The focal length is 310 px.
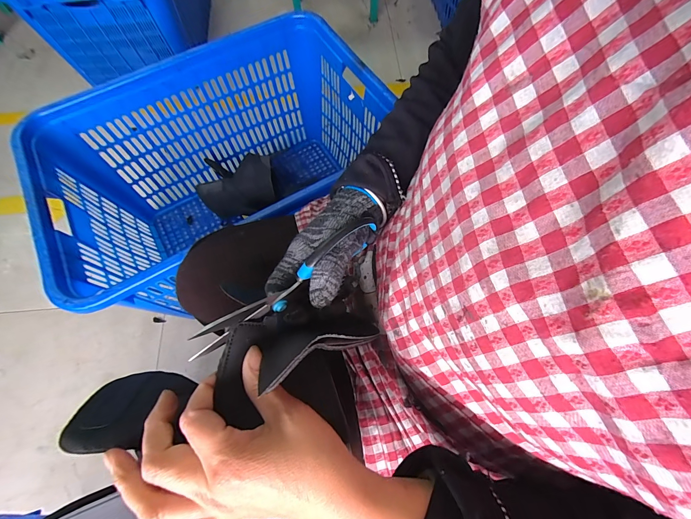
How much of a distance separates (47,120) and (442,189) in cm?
89.1

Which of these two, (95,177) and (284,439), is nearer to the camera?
(284,439)

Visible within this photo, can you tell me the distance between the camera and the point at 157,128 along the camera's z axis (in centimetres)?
82.4

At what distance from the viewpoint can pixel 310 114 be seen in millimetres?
1017

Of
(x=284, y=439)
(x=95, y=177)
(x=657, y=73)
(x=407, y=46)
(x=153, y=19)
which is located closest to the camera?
(x=657, y=73)

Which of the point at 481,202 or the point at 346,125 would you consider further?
the point at 346,125

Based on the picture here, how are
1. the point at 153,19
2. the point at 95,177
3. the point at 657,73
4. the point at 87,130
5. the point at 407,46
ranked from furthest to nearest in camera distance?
the point at 407,46 > the point at 153,19 > the point at 95,177 > the point at 87,130 > the point at 657,73

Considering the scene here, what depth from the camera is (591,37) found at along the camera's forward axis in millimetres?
147

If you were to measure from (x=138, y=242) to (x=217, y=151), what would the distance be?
35.1cm

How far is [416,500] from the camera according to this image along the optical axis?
0.206 metres

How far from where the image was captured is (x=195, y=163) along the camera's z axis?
958mm

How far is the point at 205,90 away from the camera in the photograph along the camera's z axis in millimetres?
819

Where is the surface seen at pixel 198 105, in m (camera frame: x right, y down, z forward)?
(-0.396, -0.416, 0.839)

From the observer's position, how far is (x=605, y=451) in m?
0.144

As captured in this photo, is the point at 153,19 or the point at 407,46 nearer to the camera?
the point at 153,19

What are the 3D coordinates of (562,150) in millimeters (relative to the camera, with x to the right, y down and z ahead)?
(100, -50, 143)

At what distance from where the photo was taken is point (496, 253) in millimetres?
163

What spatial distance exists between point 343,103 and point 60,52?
98.5 centimetres

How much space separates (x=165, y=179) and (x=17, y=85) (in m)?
1.015

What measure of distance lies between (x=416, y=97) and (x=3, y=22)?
2.339 metres

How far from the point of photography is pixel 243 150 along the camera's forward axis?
1016mm

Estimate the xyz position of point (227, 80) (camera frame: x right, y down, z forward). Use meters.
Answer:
(-0.313, -0.475, 0.827)

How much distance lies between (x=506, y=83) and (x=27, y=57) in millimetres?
2051
